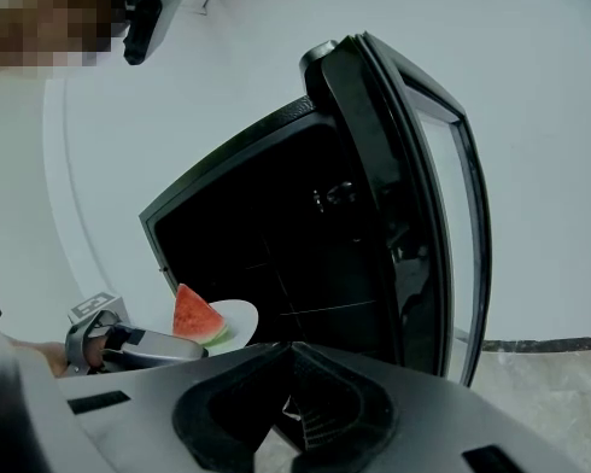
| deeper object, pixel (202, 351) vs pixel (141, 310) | Pixel (141, 310). |
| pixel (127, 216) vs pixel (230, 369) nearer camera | Pixel (230, 369). |
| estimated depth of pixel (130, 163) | 20 inches. |
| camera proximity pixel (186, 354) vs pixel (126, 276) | Pixel (186, 354). |
